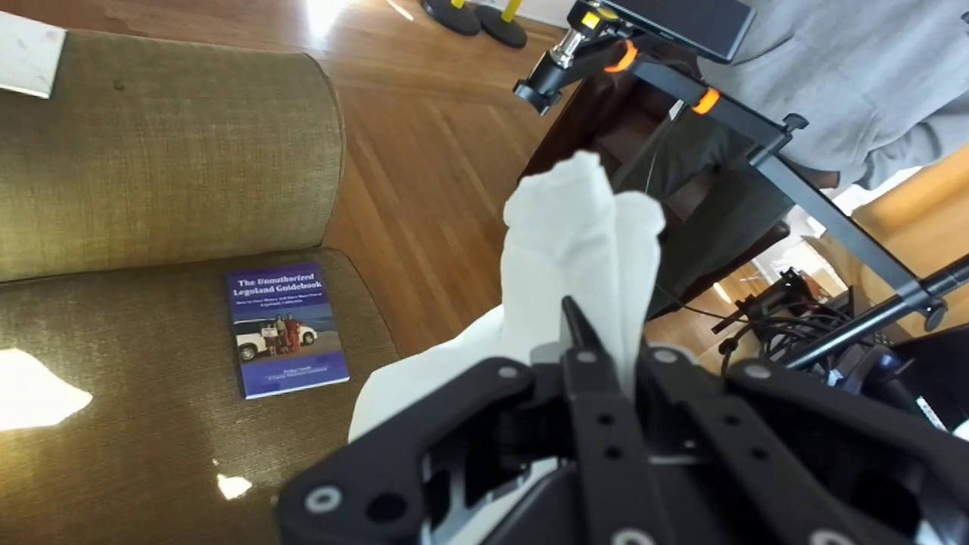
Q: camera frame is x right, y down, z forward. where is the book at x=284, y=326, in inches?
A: -12.9, 3.3, 35.0
